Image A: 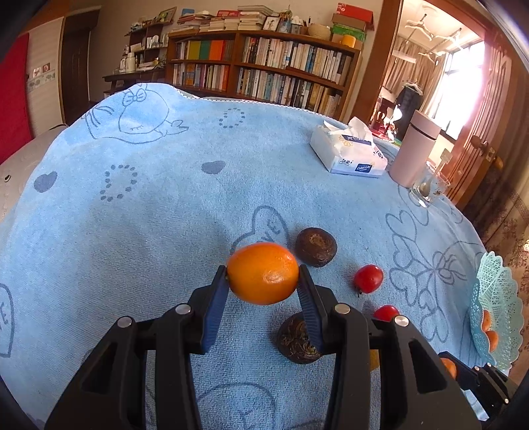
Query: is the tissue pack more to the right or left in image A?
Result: Right
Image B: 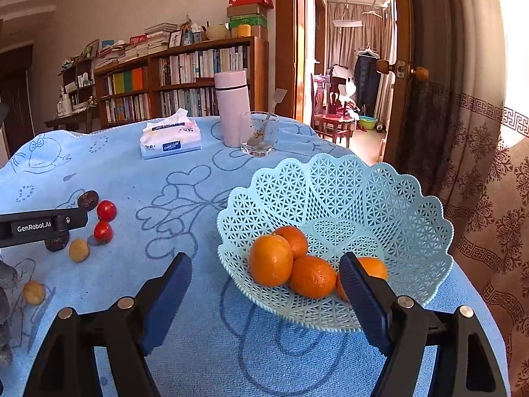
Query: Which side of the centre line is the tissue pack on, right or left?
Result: Left
